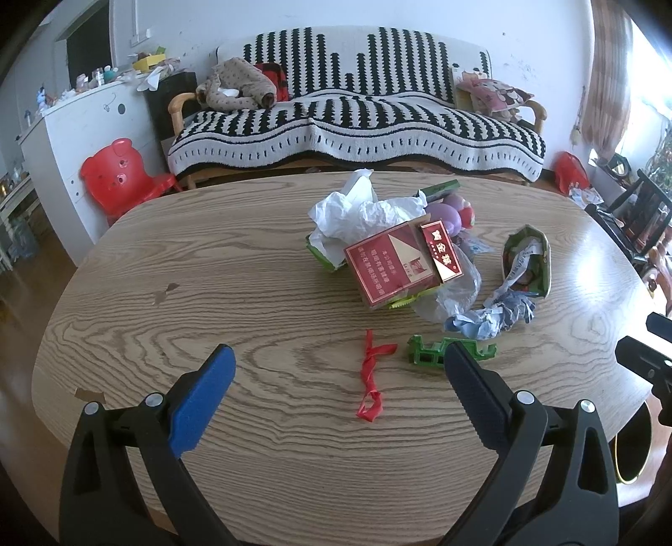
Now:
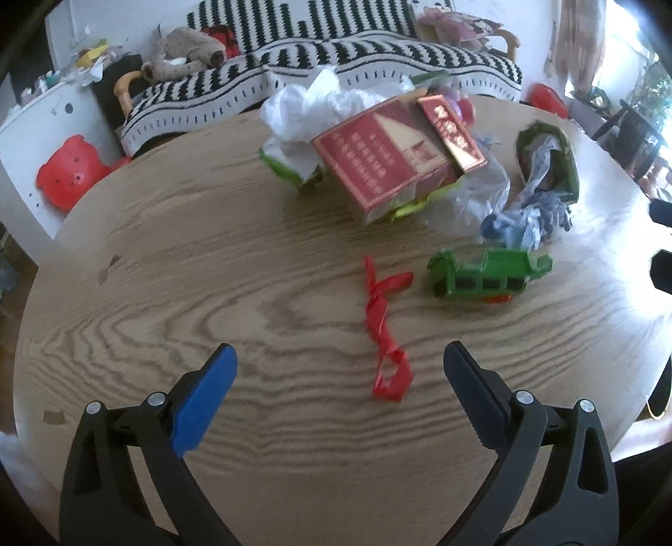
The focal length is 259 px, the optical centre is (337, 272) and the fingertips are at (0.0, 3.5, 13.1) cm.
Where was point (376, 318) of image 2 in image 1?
[367, 370]
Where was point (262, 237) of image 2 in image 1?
[299, 301]
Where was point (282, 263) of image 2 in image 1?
[312, 323]
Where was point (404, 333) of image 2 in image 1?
[384, 382]
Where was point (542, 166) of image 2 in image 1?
[520, 268]
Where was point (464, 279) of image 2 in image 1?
[427, 355]
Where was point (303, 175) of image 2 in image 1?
[334, 265]
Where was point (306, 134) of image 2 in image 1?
[341, 233]
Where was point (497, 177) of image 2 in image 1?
[470, 285]
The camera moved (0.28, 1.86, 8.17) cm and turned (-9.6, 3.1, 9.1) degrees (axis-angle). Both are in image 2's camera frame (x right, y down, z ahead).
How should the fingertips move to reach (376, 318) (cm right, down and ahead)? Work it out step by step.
Match in image 1: (367, 370)
Lens distortion: too large to triangulate
Depth by eye ≈ 13.8 cm
Right of the camera = (x - centre x) × depth / focal length = (376 - 337) × 13.8 / 259 = 2.1 cm
Down from the camera = (y - centre y) × depth / focal length = (318 - 272) × 13.8 / 259 = 2.5 cm
Offset = (right, down, depth) - fingertips = (2.1, 2.5, 13.8) - (0.0, 3.5, 13.1) = (2.1, -1.0, 0.7) cm
Between the fingers? maybe
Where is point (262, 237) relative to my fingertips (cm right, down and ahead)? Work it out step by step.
Match in image 1: (299, 301)
Lens distortion: too large to triangulate
Depth by eye ≈ 18.4 cm
Right of the camera ≈ -5.5 cm
Down from the camera ≈ -2.6 cm
Offset = (right, down, depth) - fingertips = (-5.5, -2.6, 18.4) - (0.0, 3.5, 13.1) = (-5.5, -6.1, 5.3) cm
Between the fingers? no
